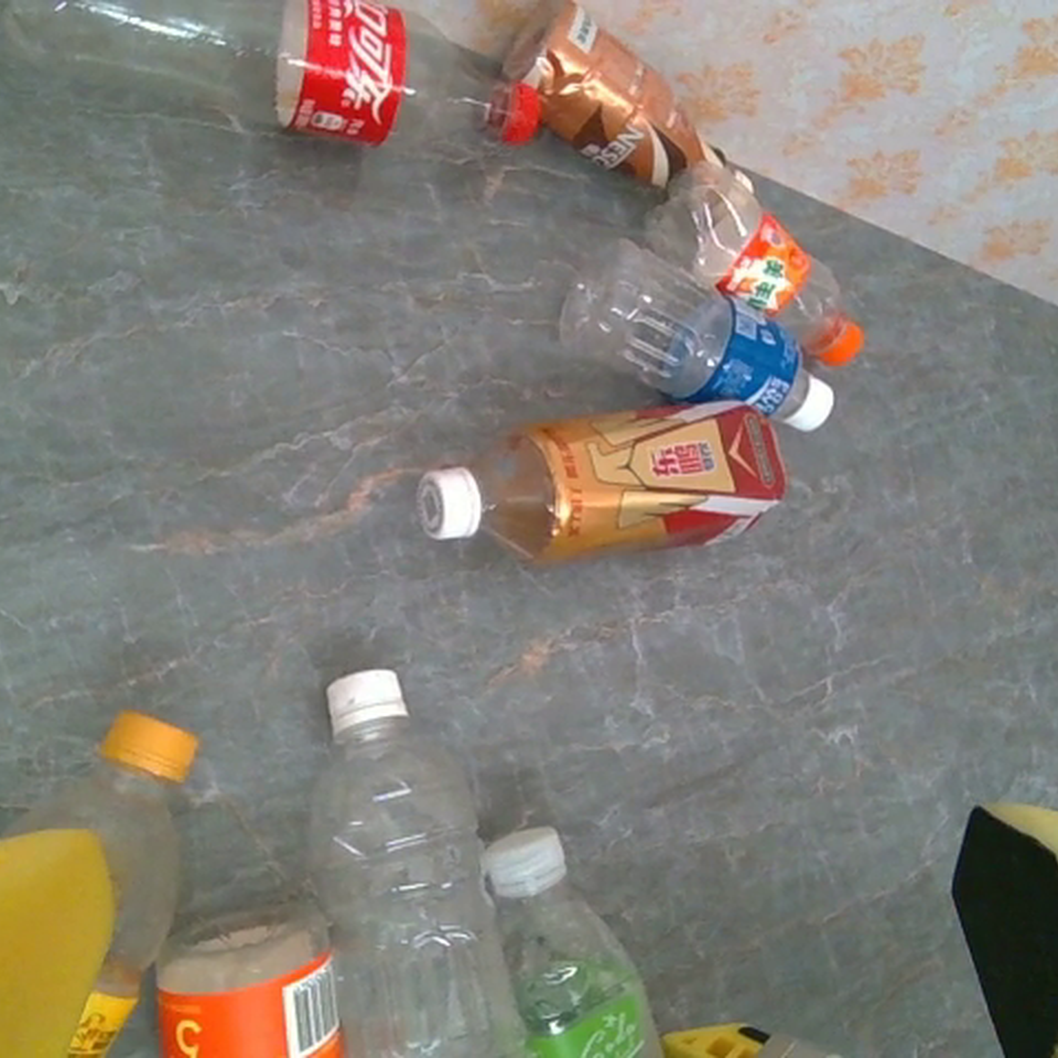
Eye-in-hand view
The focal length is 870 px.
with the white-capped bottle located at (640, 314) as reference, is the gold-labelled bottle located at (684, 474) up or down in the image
down

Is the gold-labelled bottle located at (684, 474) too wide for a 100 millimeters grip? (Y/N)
N

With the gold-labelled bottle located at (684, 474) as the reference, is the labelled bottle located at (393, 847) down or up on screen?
down

